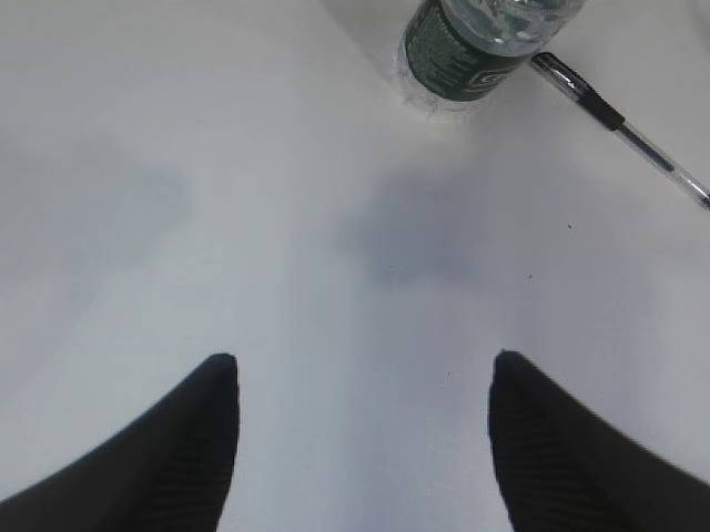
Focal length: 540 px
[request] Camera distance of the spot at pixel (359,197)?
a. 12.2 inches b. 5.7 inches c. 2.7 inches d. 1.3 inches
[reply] a
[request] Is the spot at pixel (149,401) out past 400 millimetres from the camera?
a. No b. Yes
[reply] a
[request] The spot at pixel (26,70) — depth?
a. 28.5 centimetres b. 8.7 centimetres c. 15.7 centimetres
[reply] a
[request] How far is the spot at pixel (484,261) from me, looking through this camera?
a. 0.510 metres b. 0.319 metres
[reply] b
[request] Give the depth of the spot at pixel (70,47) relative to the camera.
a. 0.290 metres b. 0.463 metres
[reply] a
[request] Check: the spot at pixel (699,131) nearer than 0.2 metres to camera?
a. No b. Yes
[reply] a
